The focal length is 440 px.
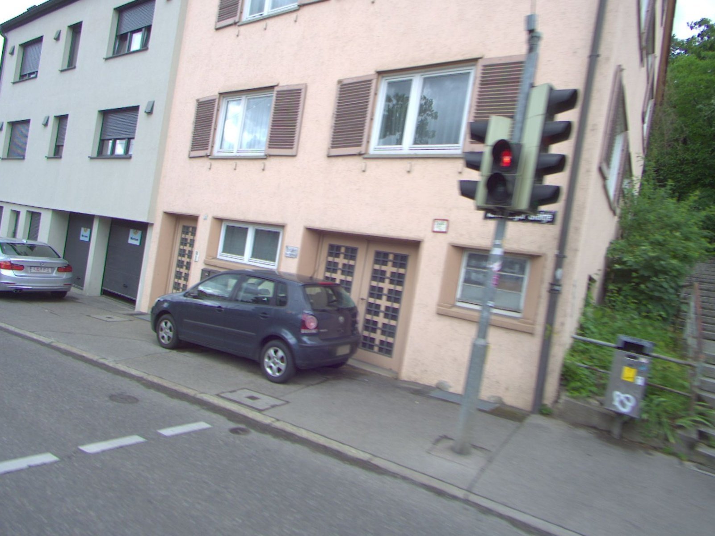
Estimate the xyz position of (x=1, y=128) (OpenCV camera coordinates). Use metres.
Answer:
(-13.98, -5.26, 17.03)

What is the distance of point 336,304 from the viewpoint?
21.7 feet

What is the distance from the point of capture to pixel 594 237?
22.3ft

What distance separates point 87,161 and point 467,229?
11.8 metres

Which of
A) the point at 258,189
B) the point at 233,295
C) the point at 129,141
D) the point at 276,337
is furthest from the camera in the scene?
the point at 129,141

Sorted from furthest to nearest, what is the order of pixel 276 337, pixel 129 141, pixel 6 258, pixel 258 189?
pixel 129 141
pixel 6 258
pixel 258 189
pixel 276 337

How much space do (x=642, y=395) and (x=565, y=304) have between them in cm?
134

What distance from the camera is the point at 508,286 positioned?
6400 millimetres

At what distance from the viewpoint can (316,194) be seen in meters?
8.28

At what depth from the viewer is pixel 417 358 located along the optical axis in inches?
270

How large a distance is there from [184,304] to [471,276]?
14.9ft

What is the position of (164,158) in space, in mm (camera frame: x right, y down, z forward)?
(-4876, -2658, 11071)

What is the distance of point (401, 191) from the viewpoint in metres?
7.27

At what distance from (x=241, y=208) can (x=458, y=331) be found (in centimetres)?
530

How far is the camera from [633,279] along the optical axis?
8789 millimetres

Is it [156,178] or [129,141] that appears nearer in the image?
[156,178]

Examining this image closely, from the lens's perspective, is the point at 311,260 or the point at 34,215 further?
the point at 34,215

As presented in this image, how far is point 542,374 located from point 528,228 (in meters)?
1.90

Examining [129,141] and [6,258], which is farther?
[129,141]

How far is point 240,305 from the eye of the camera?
648 centimetres

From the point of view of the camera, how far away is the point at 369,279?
7.90 m

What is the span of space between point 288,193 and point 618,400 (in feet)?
20.7

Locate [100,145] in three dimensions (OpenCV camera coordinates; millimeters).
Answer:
(-7696, -3529, 13062)
